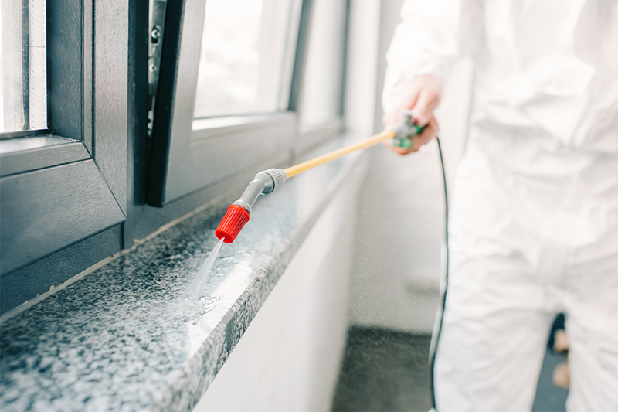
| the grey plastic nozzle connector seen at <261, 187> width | 0.02 m |
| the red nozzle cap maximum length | 0.04 m |
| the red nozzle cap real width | 0.02 m |
